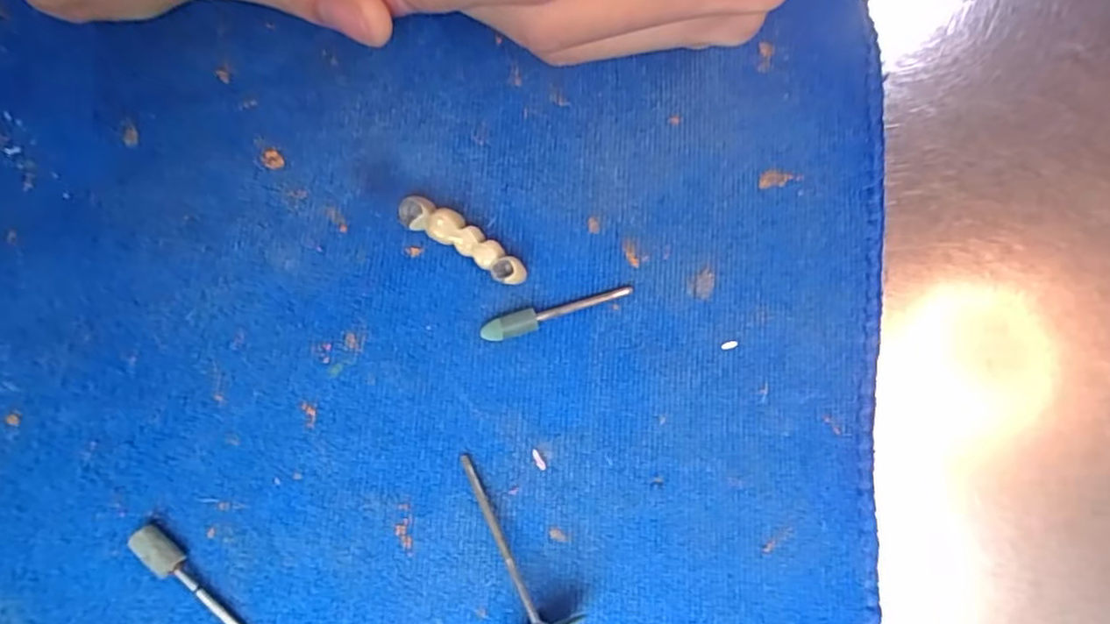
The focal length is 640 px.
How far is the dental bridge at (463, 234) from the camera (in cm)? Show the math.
Endpoints: (401, 201), (528, 276)
True span ≈ 3.9 cm
Apparent span = √((528 − 401)² + (276 − 201)²) = 147 px
Distance from the camera = focal length × true span / apparent span = 640 × 3.9 / 147 = 17.0 cm
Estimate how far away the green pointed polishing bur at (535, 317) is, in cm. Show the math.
Endpoints: (479, 334), (633, 290)
True span ≈ 4.2 cm
Apparent span = √((633 − 479)² + (334 − 290)²) = 160 px
Distance from the camera = focal length × true span / apparent span = 640 × 4.2 / 160 = 16.8 cm
